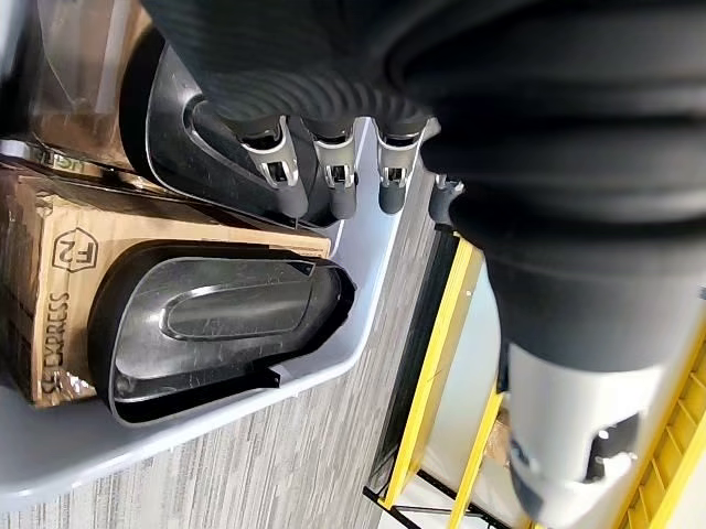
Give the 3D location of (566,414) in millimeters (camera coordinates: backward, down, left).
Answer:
(-62, 23, -37)

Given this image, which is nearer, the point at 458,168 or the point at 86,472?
the point at 458,168

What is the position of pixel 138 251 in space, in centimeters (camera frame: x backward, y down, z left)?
(-25.5, -2.4, 16.3)

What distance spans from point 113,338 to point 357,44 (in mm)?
243

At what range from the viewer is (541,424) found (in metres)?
0.066

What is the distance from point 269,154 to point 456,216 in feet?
0.289

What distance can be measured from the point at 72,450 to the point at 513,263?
29.2 centimetres

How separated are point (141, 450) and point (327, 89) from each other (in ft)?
0.923

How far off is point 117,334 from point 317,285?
0.224 m

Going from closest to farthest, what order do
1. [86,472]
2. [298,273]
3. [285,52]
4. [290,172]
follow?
[285,52] < [290,172] < [86,472] < [298,273]

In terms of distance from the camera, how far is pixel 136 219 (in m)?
0.253

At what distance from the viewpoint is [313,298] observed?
1.381ft

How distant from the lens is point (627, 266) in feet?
0.158

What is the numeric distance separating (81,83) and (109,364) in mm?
223

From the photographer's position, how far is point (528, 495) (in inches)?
2.90

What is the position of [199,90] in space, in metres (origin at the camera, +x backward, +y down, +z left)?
(-0.294, -0.164, 0.137)

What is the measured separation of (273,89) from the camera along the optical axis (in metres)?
0.082

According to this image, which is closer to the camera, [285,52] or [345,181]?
[285,52]

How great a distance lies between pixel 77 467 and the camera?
0.219 meters

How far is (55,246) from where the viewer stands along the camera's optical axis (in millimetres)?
216

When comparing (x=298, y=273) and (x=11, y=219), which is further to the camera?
(x=298, y=273)

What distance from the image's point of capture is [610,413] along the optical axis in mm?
60

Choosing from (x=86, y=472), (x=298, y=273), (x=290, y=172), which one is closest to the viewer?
(x=290, y=172)
